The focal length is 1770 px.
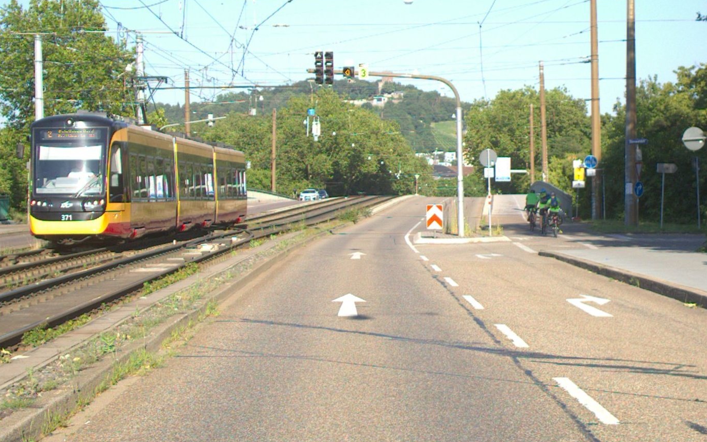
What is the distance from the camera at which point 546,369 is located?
50.9 ft

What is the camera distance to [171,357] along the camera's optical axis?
1604cm

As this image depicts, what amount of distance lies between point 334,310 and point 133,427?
11.4 meters

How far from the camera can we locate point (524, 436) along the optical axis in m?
11.1

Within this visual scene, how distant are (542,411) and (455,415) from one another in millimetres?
685

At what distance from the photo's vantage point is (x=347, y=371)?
50.0ft

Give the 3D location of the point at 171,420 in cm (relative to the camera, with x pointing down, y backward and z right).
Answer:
(133, -1189, -122)

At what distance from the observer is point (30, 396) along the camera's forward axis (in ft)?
38.8

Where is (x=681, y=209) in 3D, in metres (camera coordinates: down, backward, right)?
(-0.52, -79.24, 14.75)

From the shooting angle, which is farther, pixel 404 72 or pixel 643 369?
pixel 404 72

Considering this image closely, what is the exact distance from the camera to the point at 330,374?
14.9m

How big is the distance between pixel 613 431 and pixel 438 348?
6248 millimetres

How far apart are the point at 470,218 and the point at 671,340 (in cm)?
4380

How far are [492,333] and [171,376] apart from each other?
5364 millimetres

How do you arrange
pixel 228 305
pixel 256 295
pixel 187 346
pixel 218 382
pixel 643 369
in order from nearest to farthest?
pixel 218 382 → pixel 643 369 → pixel 187 346 → pixel 228 305 → pixel 256 295

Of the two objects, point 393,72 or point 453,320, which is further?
point 393,72

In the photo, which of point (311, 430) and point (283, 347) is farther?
point (283, 347)

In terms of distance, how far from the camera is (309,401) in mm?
13082

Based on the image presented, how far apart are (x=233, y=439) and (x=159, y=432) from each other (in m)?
0.58

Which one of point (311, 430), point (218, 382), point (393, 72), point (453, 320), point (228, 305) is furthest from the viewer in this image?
point (393, 72)

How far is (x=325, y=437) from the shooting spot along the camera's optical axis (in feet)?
36.1

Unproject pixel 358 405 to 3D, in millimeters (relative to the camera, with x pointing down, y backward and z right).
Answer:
(1323, -12737, 39)

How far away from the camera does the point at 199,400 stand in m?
13.2
